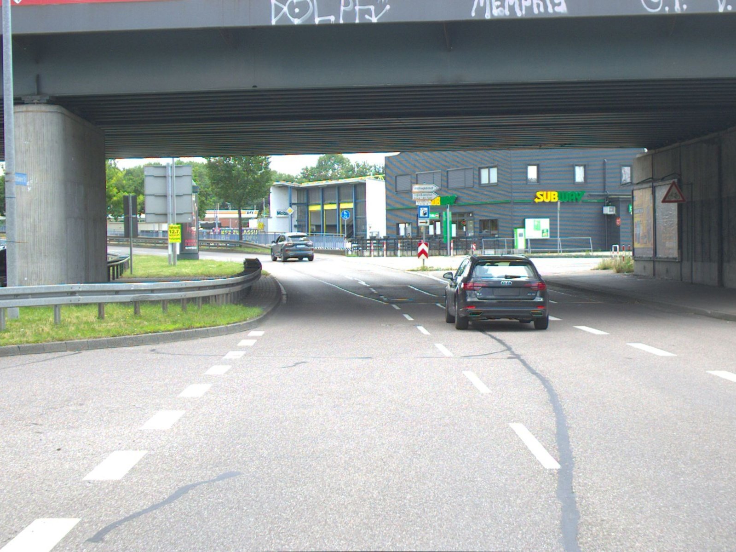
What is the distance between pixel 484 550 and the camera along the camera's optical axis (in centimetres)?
814

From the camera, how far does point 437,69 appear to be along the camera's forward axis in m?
36.4

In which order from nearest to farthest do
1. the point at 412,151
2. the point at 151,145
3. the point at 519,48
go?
the point at 519,48 < the point at 151,145 < the point at 412,151

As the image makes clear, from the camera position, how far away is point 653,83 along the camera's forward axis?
3651 centimetres

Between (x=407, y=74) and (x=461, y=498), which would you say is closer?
(x=461, y=498)

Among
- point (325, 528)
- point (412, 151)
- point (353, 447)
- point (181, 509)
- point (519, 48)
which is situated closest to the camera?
point (325, 528)

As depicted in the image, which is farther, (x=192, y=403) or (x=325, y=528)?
(x=192, y=403)

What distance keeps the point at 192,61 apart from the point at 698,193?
68.0 feet

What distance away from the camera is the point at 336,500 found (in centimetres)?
984

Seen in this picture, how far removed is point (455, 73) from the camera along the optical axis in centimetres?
3644

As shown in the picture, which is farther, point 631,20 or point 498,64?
point 498,64

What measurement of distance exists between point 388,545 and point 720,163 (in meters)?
43.7

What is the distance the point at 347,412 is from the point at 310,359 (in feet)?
24.8

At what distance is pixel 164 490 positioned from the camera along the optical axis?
10.2m

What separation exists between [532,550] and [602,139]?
48.1 meters

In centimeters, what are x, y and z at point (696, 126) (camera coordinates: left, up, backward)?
(-1042, 469, -4989)

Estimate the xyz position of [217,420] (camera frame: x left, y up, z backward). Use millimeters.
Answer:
(1386, -1321, -14519)

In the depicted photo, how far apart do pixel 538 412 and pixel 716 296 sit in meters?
30.7

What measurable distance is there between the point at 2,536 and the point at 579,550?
3.10m

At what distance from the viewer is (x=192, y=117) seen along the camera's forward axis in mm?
44052

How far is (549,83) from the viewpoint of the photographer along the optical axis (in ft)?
118

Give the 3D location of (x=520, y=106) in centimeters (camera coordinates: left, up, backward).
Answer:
(-406, 451, -4207)

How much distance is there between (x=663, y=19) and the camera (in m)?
33.7
